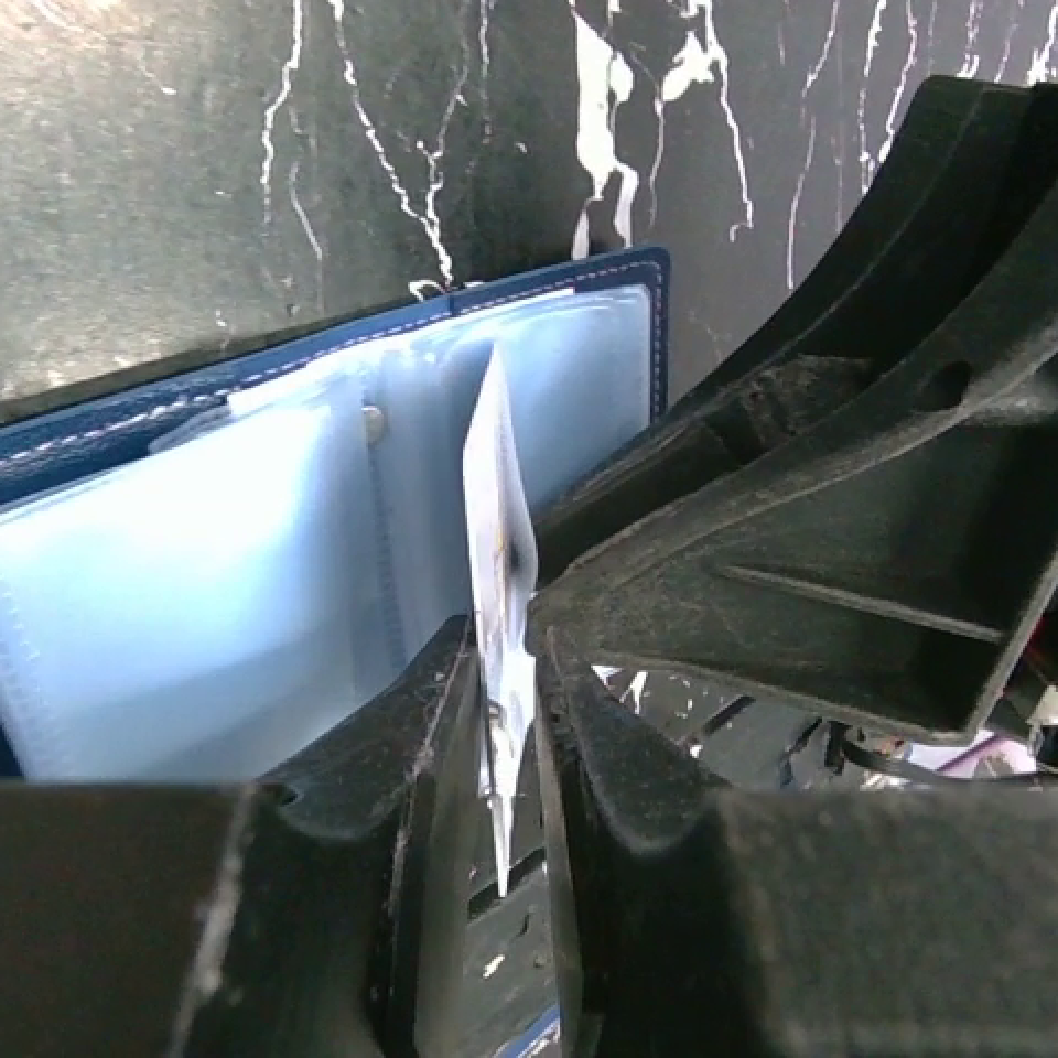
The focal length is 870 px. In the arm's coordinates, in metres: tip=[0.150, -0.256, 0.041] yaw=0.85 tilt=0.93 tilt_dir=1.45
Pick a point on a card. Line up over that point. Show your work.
Card: at (497, 474)
Where the gripper would land: (502, 643)
Gap right in the picture ≈ 0.006 m
Gap up in the picture ≈ 0.028 m
Picture right, in the arm's axes = (cos(yaw), sin(yaw)) = (cos(0.85), sin(0.85)) = (0.660, 0.751)
Picture up, in the arm's axes = (-sin(yaw), cos(yaw)) = (-0.751, 0.660)
Move = gap right · picture right + gap up · picture up = 0.006 · (0.660, 0.751) + 0.028 · (-0.751, 0.660) = (-0.017, 0.023) m
Target = tip + move = (0.150, -0.256) + (-0.017, 0.023) = (0.133, -0.233) m
Distance to move = √((-0.017)² + 0.023²) = 0.029 m
Lined up before moving (within 0.02 m)? 0.029 ≥ 0.02, so no
